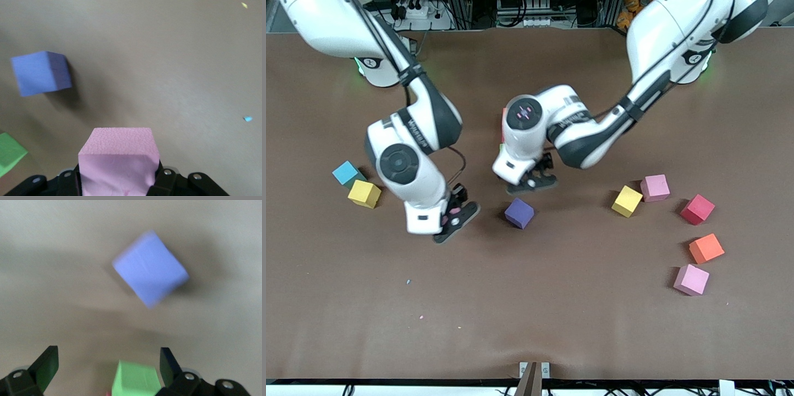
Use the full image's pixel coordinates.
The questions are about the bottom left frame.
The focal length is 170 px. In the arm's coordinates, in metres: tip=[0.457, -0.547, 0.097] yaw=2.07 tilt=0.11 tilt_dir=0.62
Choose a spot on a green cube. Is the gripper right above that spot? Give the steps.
Green cube: pixel (134, 378)
Going straight down, the gripper lands at: (112, 318)
Gap right in the image ≈ 0.030 m
Gap up in the image ≈ -0.076 m
Image right, in the arm's axes = (cos(yaw), sin(yaw)) = (cos(2.07), sin(2.07)) = (-0.479, 0.878)
Image up, in the arm's axes = (-sin(yaw), cos(yaw)) = (-0.878, -0.479)
Move = gap right · image right + gap up · image up = 0.030 · (-0.479, 0.878) + (-0.076) · (-0.878, -0.479) = (0.052, 0.063) m
Goal = tip + move = (0.457, -0.547) + (0.052, 0.063) = (0.509, -0.484) m
Length of the move = √(0.052² + 0.063²) = 0.082 m
Lined up (within 0.02 m)? 0.082 ≥ 0.02, so no
